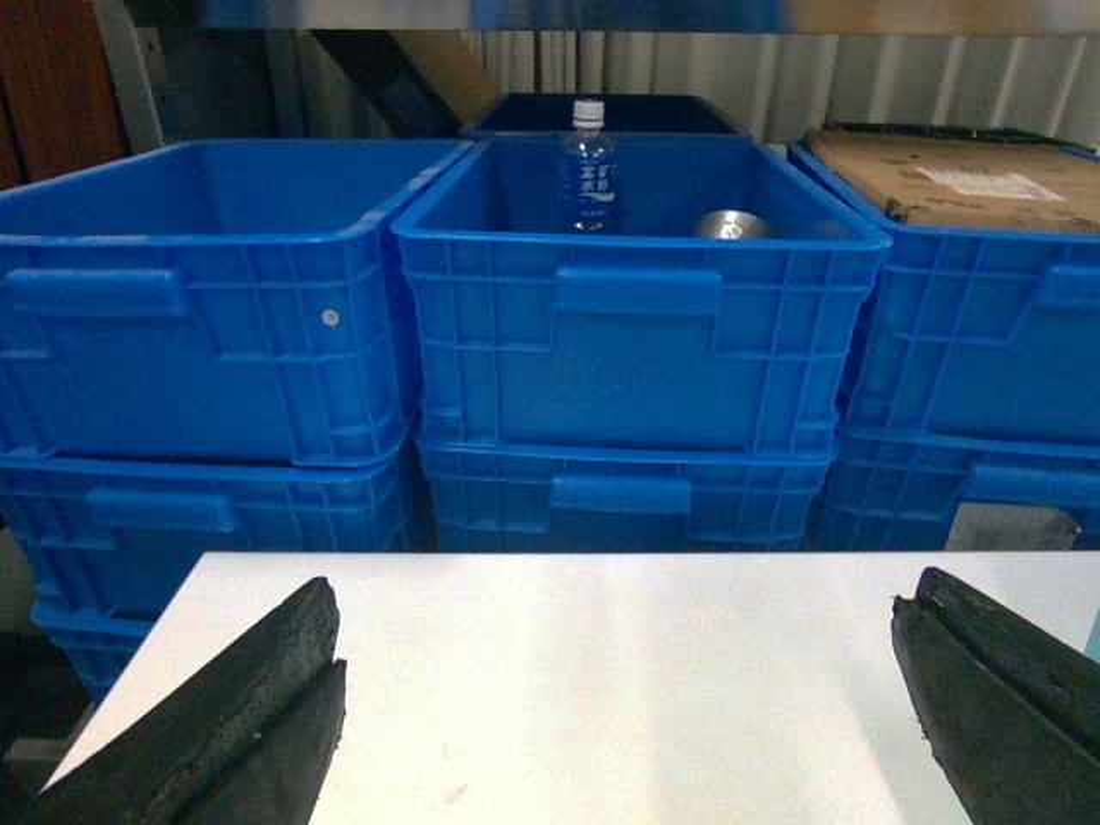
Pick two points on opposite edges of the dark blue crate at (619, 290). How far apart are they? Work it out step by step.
Real span ~ 29.2 cm
Edges: (409, 283), (863, 299)
Apparent span = sqrt((863 - 409)**2 + (299 - 283)**2) = 454 px
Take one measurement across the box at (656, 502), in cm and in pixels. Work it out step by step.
Real span ~ 28.4 cm
Edges: (433, 494), (806, 509)
Apparent span = sqrt((806 - 433)**2 + (509 - 494)**2) = 373 px
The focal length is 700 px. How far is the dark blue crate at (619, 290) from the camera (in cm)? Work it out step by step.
Depth = focal length * real span / apparent span = 700 * 29.2 / 454 = 45.0 cm
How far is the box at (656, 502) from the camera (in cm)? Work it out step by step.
Depth = focal length * real span / apparent span = 700 * 28.4 / 373 = 53.3 cm
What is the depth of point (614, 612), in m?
0.440
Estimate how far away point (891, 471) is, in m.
0.547
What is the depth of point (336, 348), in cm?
43.6
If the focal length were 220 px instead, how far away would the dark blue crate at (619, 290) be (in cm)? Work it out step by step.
Depth = focal length * real span / apparent span = 220 * 29.2 / 454 = 14.1 cm
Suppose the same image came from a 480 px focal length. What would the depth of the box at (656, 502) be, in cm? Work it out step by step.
Depth = focal length * real span / apparent span = 480 * 28.4 / 373 = 36.5 cm
